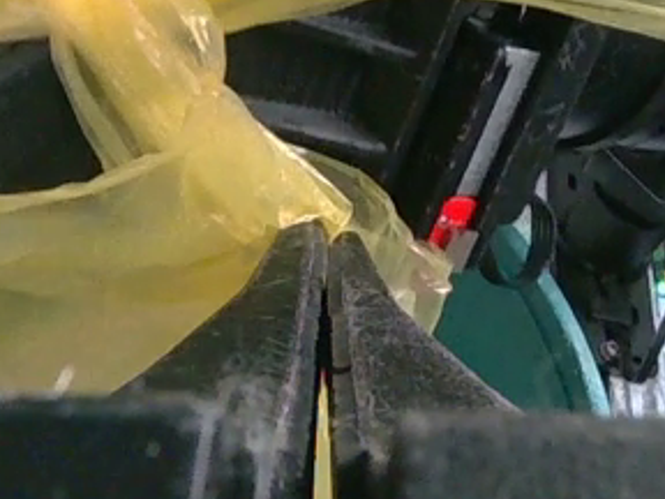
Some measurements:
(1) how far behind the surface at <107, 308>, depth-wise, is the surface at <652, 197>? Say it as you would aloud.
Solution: thirty-seven centimetres
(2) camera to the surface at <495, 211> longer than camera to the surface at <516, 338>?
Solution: no
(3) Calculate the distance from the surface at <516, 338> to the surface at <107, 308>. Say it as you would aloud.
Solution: sixteen centimetres
